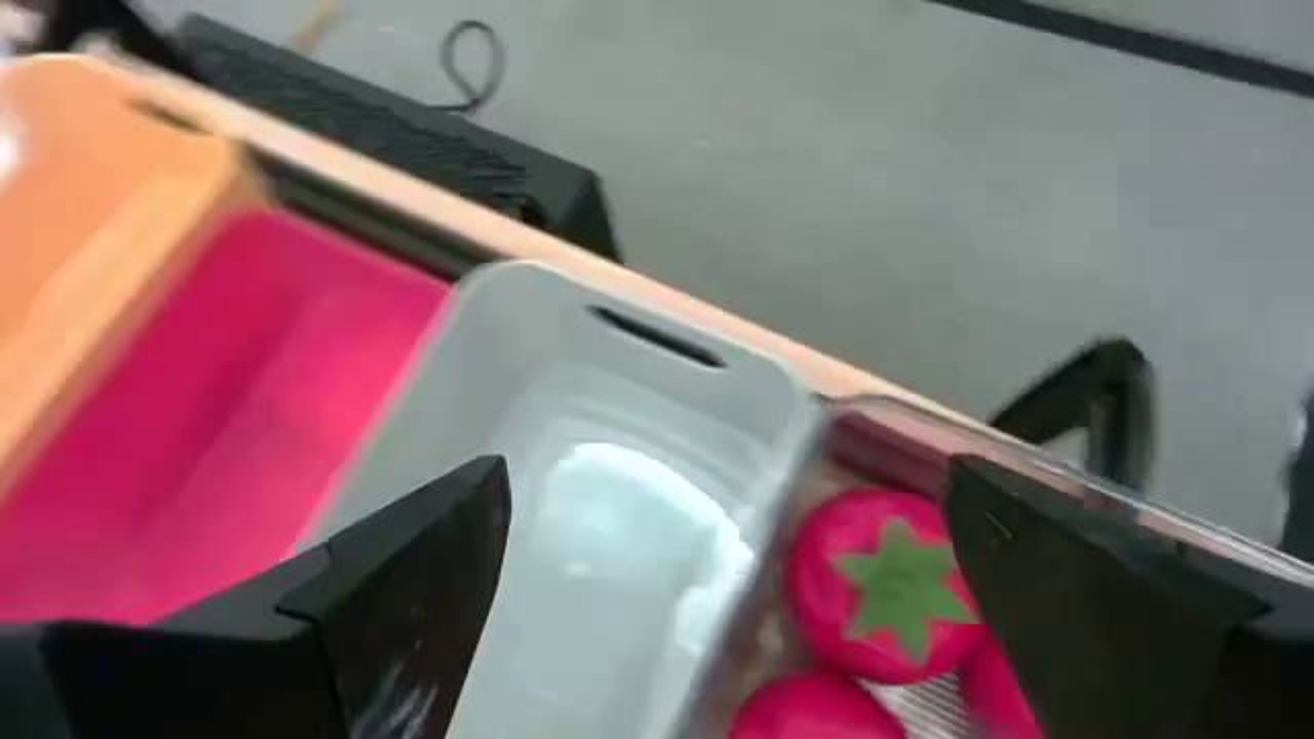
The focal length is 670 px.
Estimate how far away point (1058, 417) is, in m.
0.297
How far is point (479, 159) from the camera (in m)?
0.681
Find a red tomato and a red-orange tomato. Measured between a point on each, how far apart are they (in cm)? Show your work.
Red tomato: at (877, 596), depth ≈ 21.5 cm
Red-orange tomato: at (842, 526), depth ≈ 22.7 cm
Gap in the image plane ≈ 2.2 cm
Depth gap = 22.7 - 21.5 = 1.2 cm
Distance = √(gap in the image plane² + depth gap²) = √(2.2² + 1.2²) = 2.5 cm
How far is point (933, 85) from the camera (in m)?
1.351
